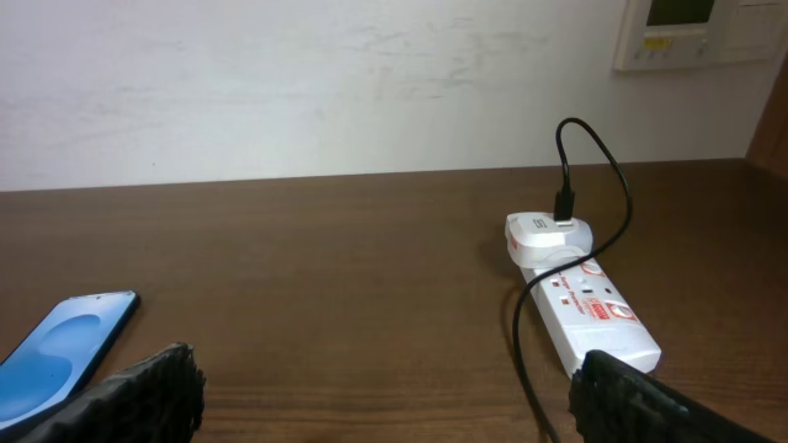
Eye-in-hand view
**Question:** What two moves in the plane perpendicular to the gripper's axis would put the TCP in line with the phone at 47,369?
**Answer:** 26.4 centimeters left and 15.9 centimeters down

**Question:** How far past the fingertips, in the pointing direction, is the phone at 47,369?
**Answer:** approximately 15.5 centimeters

